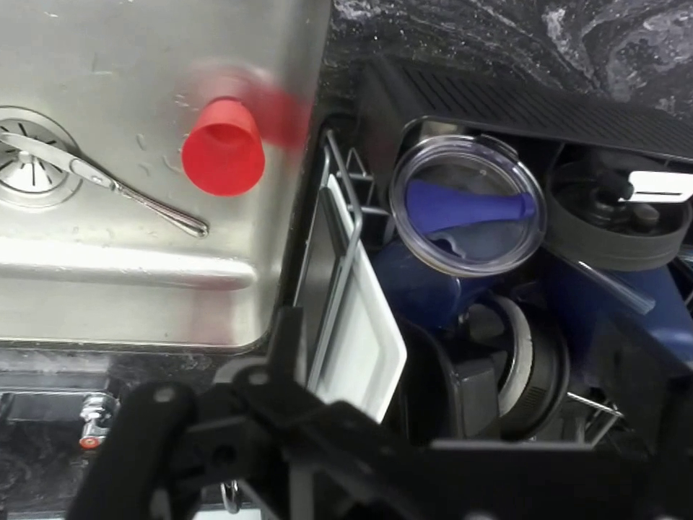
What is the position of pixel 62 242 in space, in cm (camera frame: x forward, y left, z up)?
(60.4, 32.0, 2.0)

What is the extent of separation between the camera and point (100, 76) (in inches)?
20.29

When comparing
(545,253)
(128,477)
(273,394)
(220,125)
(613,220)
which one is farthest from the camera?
(220,125)

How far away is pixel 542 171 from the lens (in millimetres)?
312

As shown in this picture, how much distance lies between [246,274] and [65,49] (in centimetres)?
28.6

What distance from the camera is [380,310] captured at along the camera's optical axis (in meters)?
0.28

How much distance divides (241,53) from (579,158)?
35.0 cm

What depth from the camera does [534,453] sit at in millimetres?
94

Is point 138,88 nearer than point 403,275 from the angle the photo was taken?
No

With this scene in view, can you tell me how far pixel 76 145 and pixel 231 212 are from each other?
0.17 metres

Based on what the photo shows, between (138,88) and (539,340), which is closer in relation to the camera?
(539,340)

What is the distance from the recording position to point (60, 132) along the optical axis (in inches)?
21.31

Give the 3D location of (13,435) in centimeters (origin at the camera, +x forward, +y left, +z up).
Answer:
(54.1, 33.6, -17.8)

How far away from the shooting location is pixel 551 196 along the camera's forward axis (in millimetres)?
295

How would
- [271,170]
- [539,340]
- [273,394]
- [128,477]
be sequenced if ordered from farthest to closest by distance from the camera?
[271,170] → [539,340] → [273,394] → [128,477]

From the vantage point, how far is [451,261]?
285mm

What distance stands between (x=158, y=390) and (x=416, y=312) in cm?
22.1

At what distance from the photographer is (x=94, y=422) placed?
52.9cm

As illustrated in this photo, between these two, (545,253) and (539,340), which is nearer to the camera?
(539,340)

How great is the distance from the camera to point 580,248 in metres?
0.28

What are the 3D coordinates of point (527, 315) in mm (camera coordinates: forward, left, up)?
(358, -123, -38)

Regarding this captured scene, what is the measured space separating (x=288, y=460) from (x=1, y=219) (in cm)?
61.4

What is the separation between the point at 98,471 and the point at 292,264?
43.6 centimetres
